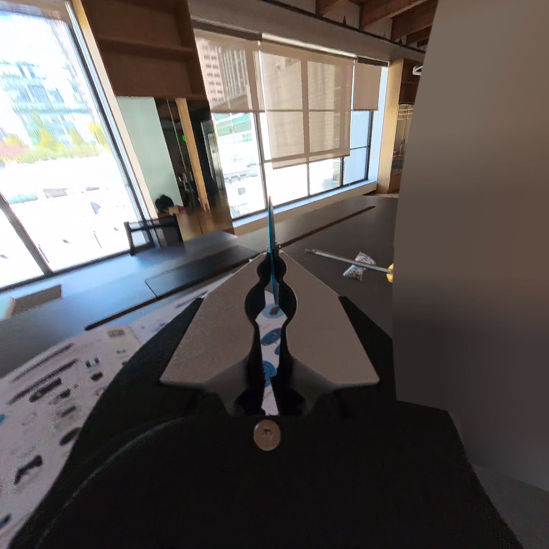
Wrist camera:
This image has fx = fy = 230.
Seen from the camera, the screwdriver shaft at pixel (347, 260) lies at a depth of 1.5 feet.
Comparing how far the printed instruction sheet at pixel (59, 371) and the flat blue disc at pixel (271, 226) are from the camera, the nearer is the flat blue disc.
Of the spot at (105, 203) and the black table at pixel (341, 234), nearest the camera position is the black table at pixel (341, 234).
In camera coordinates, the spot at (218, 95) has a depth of 10.4 feet.
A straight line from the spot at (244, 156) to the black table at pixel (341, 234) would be 12.5 feet long.
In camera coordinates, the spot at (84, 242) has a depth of 9.4 feet.
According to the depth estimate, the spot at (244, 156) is 12.8 feet from the camera.
